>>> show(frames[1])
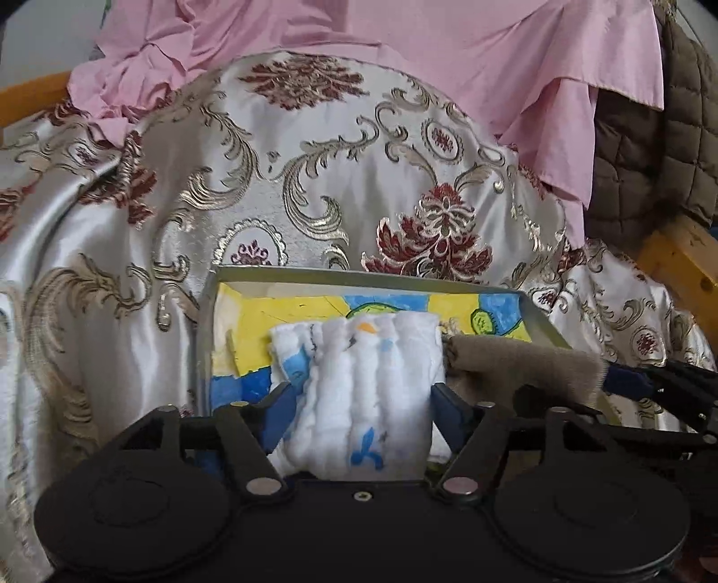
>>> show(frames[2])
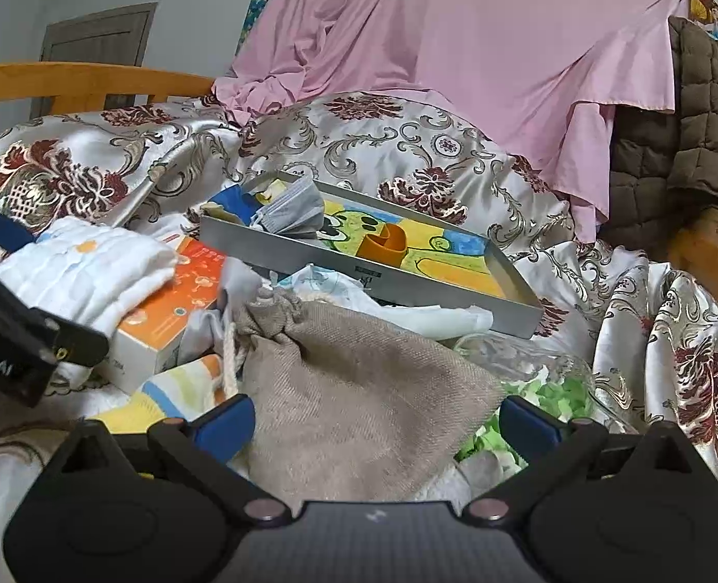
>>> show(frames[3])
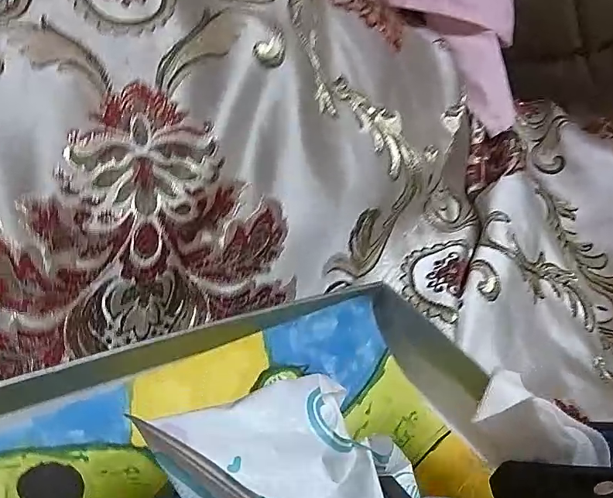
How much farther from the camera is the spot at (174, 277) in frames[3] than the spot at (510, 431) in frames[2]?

15.6 cm

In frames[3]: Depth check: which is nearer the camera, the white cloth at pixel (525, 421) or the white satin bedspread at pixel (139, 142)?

the white cloth

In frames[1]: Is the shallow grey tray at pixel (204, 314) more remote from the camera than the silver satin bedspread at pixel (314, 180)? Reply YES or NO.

NO

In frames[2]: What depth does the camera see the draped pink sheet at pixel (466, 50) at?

91.7 cm

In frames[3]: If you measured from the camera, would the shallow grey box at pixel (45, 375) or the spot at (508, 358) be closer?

the shallow grey box at pixel (45, 375)

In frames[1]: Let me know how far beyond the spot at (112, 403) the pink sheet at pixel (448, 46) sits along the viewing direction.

44.1 cm

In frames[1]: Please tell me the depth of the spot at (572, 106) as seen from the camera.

44.9 cm

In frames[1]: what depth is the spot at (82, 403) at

11.3 cm

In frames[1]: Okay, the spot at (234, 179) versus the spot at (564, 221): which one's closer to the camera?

the spot at (234, 179)

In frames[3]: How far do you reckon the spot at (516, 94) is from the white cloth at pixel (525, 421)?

45.5 cm

